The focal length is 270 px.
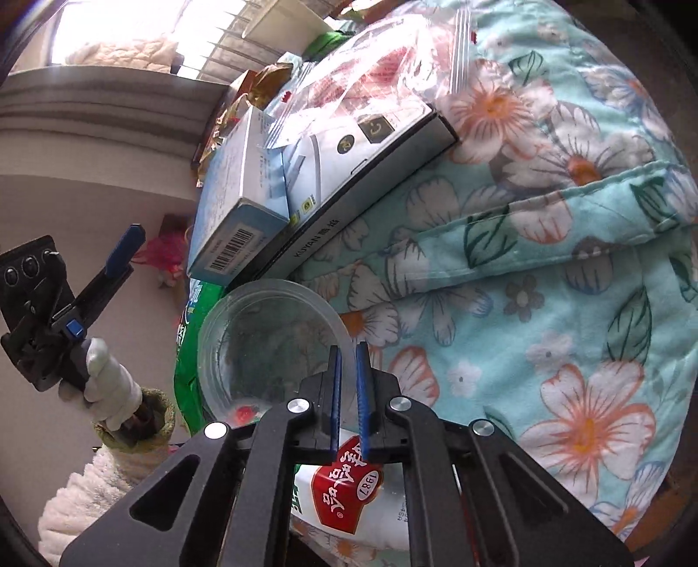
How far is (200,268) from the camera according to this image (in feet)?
0.47

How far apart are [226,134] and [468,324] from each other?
0.43 meters

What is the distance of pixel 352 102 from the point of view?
0.11 metres

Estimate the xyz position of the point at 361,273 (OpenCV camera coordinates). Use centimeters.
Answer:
(0.8, -0.8, 14.3)

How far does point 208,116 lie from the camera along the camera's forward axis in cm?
109.6

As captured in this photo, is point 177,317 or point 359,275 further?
point 177,317

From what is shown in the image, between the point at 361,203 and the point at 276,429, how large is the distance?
10.8cm

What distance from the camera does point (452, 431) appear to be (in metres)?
0.07

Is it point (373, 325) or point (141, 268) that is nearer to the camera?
point (373, 325)

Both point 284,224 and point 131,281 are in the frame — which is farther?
point 131,281

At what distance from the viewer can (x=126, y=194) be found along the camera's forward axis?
937 mm

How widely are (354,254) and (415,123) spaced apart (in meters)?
0.07

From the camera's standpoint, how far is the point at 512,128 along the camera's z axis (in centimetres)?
8.0

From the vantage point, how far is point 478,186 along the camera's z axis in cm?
9.3

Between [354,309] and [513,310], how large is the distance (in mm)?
87

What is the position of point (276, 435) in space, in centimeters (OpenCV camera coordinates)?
(-1.9, 4.1, 6.5)

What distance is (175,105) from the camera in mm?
934

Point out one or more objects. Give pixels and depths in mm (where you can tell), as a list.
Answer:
- clear plastic cup [271, 345]
- white milk-drink bottle [349, 502]: 84 mm
